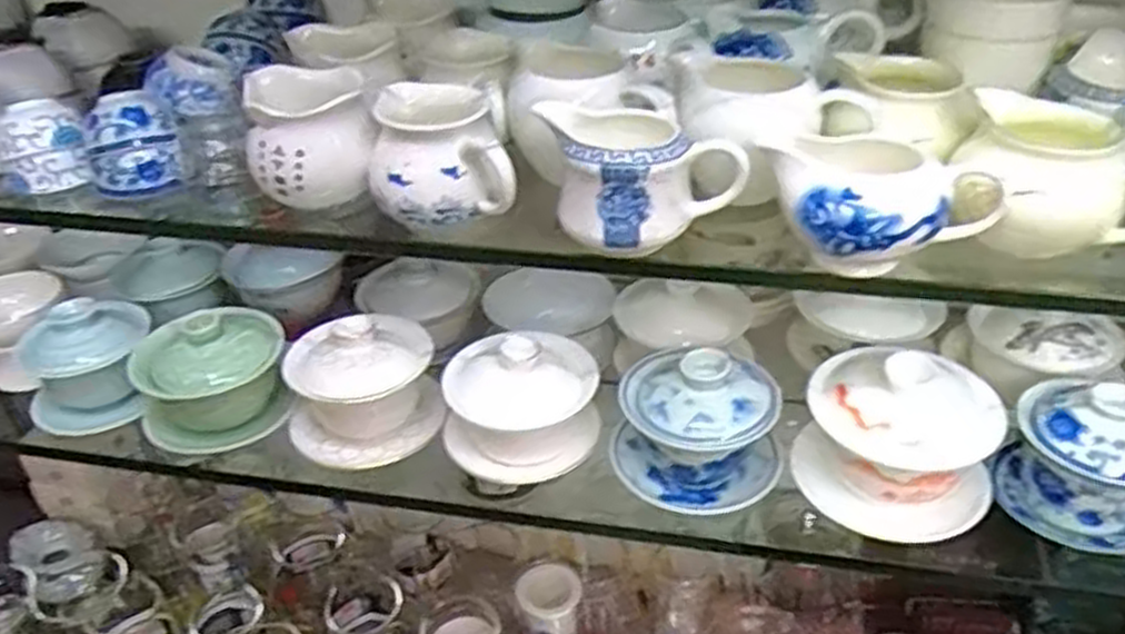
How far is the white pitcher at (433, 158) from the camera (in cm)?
48.9
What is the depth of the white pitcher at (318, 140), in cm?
52.0
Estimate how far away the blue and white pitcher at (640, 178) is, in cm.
46.1
